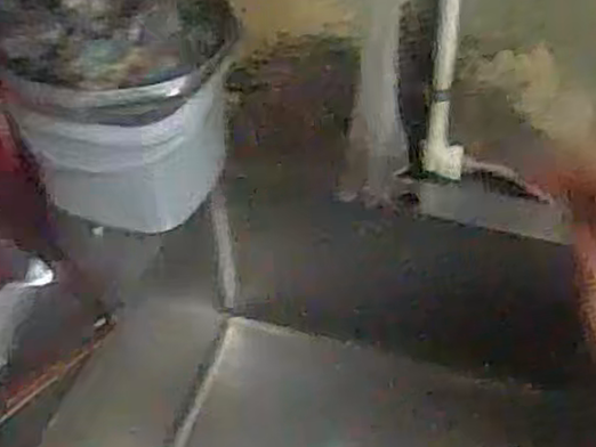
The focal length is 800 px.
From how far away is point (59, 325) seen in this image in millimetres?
861

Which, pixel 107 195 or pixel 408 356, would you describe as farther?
pixel 408 356

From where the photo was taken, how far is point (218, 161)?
3.048 feet

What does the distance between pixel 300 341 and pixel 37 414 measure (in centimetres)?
39.8

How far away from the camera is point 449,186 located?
3.095ft

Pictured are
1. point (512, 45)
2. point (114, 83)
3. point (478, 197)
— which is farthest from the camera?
point (478, 197)

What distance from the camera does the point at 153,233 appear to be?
0.900 metres

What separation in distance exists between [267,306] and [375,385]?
175mm

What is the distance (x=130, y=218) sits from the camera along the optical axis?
889 mm

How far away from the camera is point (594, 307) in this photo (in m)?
0.304

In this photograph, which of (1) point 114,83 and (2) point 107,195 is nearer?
(1) point 114,83

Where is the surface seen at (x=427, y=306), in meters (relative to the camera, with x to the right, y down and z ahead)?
(0.161, 0.102, 0.993)

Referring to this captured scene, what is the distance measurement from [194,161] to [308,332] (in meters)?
0.304

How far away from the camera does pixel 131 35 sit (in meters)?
0.783

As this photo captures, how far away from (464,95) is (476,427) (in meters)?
0.406

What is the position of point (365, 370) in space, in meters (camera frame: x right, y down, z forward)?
(0.089, 0.191, 1.050)

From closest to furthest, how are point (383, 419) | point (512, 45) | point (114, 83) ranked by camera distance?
1. point (114, 83)
2. point (512, 45)
3. point (383, 419)

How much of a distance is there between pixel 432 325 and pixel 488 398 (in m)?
0.109

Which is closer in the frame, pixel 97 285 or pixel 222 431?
pixel 97 285

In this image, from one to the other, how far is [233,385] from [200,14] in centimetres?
51.0

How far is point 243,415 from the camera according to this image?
42.69 inches

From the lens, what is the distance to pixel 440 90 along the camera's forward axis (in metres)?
0.871

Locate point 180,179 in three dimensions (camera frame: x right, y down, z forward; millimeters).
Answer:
(-130, -49, 890)
